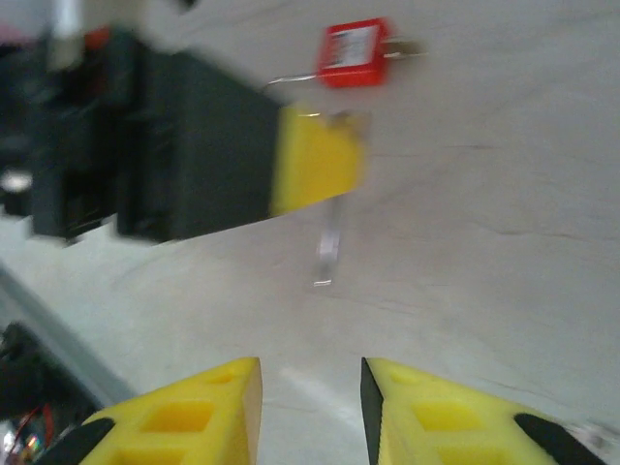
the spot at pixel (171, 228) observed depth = 0.12 m
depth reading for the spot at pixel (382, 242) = 0.25 m
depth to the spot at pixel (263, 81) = 0.32 m
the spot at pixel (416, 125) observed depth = 0.25 m
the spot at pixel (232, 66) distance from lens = 0.35 m
